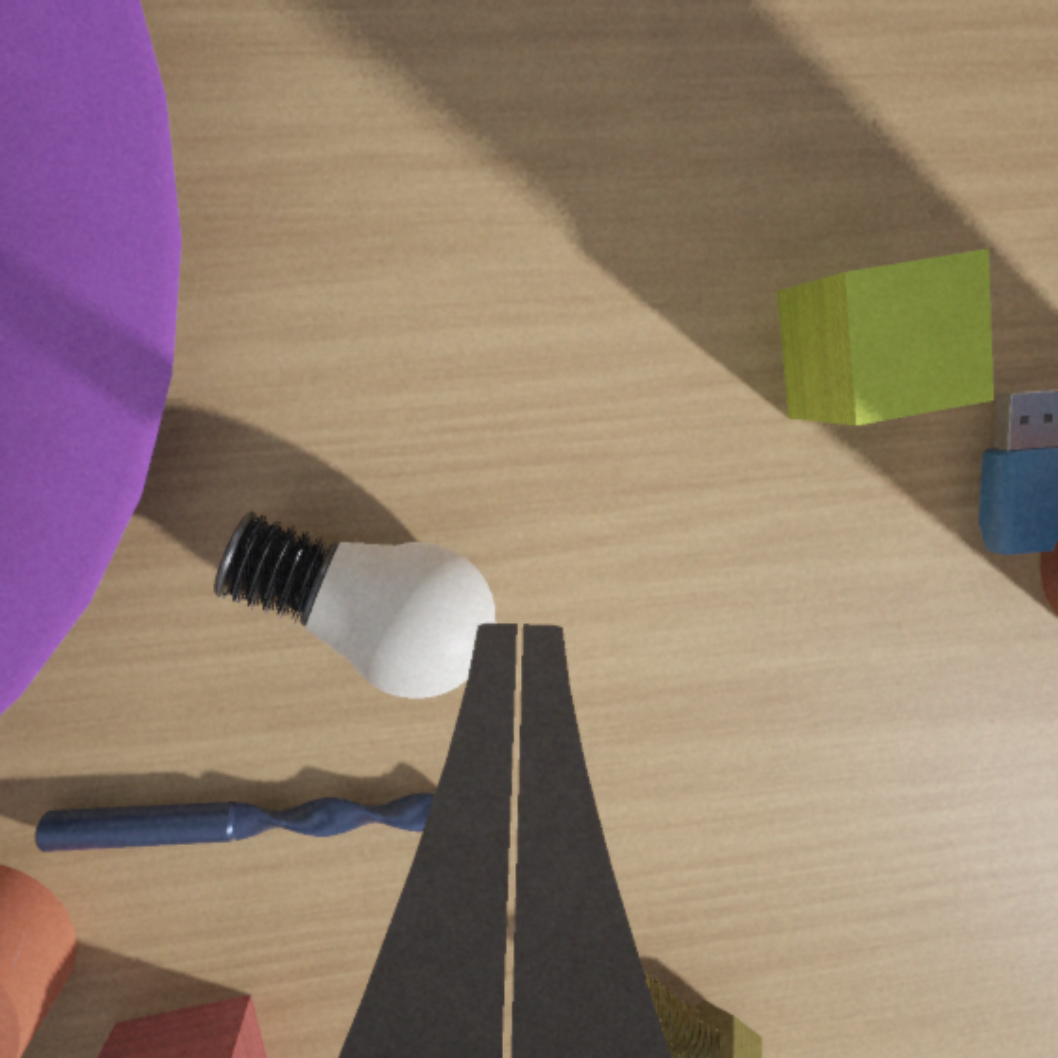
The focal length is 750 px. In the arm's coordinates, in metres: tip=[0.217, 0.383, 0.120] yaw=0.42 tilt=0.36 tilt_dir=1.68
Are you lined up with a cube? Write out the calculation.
Cube: pixel (888, 341)
Spot straight below the gripper: (495, 559)
Gap right in the image: about 0.065 m
Gap up in the image: about 0.045 m
Image right, in the arm's axes = (cos(yaw), sin(yaw)) = (cos(0.42), sin(0.42)) = (0.913, 0.408)
Image up, in the arm's axes = (-sin(yaw), cos(yaw)) = (-0.408, 0.913)
Move = gap right * image right + gap up * image up = 0.065 * (0.913, 0.408) + 0.045 * (-0.408, 0.913) = (0.041, 0.068) m
Goal = tip + move = (0.217, 0.383) + (0.041, 0.068) = (0.258, 0.451) m
Distance to move = sqrt(0.041^2 + 0.068^2) = 0.079 m
Lined up (within 0.02 m)? 0.079 >= 0.02, so no
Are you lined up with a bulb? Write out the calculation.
Bulb: pixel (365, 601)
Spot straight below the gripper: (495, 559)
Gap right in the image: about -0.024 m
Gap up in the image: about -0.001 m
Image right, in the arm's axes = (cos(yaw), sin(yaw)) = (cos(0.42), sin(0.42)) = (0.913, 0.408)
Image up, in the arm's axes = (-sin(yaw), cos(yaw)) = (-0.408, 0.913)
Move = gap right * image right + gap up * image up = -0.024 * (0.913, 0.408) + (-0.001) * (-0.408, 0.913) = (-0.022, -0.011) m
Goal = tip + move = (0.217, 0.383) + (-0.022, -0.011) = (0.195, 0.372) m
Distance to move = sqrt((-0.022)^2 + (-0.011)^2) = 0.025 m
Lined up (within 0.02 m)? 0.025 >= 0.02, so no
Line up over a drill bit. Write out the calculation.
Drill bit: pixel (218, 822)
Spot straight below the gripper: (495, 559)
Gap right in the image: about -0.055 m
Gap up in the image: about -0.053 m
Image right, in the arm's axes = (cos(yaw), sin(yaw)) = (cos(0.42), sin(0.42)) = (0.913, 0.408)
Image up, in the arm's axes = (-sin(yaw), cos(yaw)) = (-0.408, 0.913)
Move = gap right * image right + gap up * image up = -0.055 * (0.913, 0.408) + (-0.053) * (-0.408, 0.913) = (-0.029, -0.071) m
Goal = tip + move = (0.217, 0.383) + (-0.029, -0.071) = (0.188, 0.312) m
Distance to move = sqrt((-0.029)^2 + (-0.071)^2) = 0.077 m
Already lined up (within 0.02 m)? 0.077 >= 0.02, so no
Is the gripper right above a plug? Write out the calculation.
Plug: pixel (1021, 475)
Spot straight below the gripper: (495, 559)
Gap right in the image: about 0.109 m
Gap up in the image: about 0.021 m
Image right, in the arm's axes = (cos(yaw), sin(yaw)) = (cos(0.42), sin(0.42)) = (0.913, 0.408)
Image up, in the arm's axes = (-sin(yaw), cos(yaw)) = (-0.408, 0.913)
Move = gap right * image right + gap up * image up = 0.109 * (0.913, 0.408) + 0.021 * (-0.408, 0.913) = (0.091, 0.064) m
Goal = tip + move = (0.217, 0.383) + (0.091, 0.064) = (0.308, 0.447) m
Distance to move = sqrt(0.091^2 + 0.064^2) = 0.111 m
Lined up (within 0.02 m)? 0.111 >= 0.02, so no
